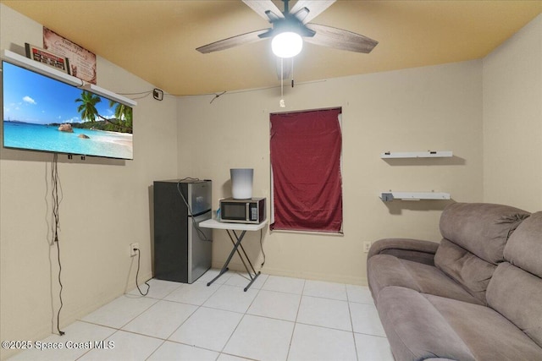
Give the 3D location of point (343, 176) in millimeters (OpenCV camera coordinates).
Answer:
(875, -51, 2643)

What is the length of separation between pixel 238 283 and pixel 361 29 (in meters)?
2.84

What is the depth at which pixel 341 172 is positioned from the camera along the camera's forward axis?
2662 millimetres

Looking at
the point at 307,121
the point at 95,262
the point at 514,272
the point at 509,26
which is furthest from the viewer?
the point at 307,121

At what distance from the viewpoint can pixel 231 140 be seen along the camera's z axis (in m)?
3.02

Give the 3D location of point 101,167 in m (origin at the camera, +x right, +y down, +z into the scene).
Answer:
(-1.68, -0.13, 2.17)

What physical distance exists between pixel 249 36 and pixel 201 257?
250 centimetres

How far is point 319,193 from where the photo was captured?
2.72 metres

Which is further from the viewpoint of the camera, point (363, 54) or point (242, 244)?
point (242, 244)

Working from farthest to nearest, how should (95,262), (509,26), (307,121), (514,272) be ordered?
(307,121), (95,262), (509,26), (514,272)

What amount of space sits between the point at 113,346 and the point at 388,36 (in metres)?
3.28

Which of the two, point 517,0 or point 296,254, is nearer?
point 517,0

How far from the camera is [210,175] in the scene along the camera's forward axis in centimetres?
312

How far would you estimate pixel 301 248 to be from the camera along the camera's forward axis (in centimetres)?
278

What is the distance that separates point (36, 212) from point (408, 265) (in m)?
3.12

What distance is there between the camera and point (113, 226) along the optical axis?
2.30 m

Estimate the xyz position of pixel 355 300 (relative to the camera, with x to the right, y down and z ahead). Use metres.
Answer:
(0.87, 1.24, 2.26)

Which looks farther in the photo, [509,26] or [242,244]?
[242,244]

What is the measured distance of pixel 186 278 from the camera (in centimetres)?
261

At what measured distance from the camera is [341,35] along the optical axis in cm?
144

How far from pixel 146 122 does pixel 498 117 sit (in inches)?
147

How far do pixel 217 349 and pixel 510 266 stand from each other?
2.04 meters

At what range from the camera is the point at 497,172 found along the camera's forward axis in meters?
2.08
